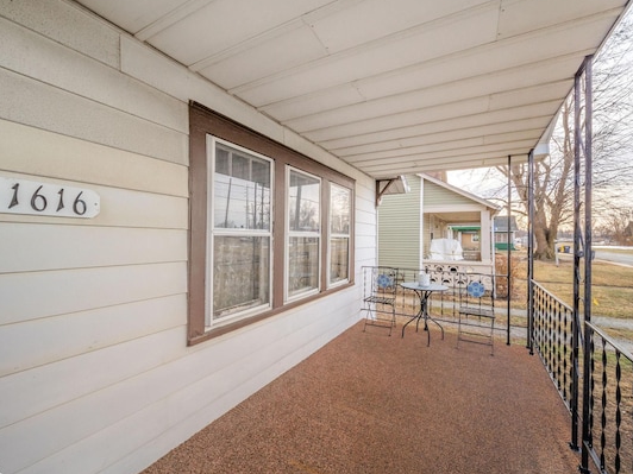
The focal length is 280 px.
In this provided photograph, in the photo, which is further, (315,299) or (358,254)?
(358,254)

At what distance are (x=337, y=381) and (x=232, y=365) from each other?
1.05m

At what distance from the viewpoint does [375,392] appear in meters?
2.53

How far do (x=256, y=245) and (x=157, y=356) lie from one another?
1.12 m

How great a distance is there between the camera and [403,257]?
8539 mm

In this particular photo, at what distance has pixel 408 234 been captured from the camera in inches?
336

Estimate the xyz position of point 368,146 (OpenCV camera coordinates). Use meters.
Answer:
(0.62, -1.07, 3.30)

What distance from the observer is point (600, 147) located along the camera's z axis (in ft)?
29.3

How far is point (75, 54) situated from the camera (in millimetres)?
1419

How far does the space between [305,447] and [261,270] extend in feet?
4.55

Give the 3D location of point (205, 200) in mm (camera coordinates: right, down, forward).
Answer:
(-767, -258, 2001)

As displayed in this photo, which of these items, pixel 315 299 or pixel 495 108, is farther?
pixel 315 299

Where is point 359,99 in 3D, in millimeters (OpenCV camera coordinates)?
(342, -1068, 2167)

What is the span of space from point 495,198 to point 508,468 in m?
11.9

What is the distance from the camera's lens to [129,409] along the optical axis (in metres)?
1.62

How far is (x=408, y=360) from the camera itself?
321 cm

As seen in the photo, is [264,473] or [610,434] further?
[610,434]

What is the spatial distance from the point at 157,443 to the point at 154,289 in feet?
3.12

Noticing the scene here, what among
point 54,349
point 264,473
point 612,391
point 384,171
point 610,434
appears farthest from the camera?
point 384,171

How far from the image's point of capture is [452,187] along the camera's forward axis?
843 cm

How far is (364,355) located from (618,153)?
1155 cm

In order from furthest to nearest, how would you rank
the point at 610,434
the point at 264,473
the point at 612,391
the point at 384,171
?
the point at 384,171
the point at 612,391
the point at 610,434
the point at 264,473

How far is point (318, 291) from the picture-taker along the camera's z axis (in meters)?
3.47
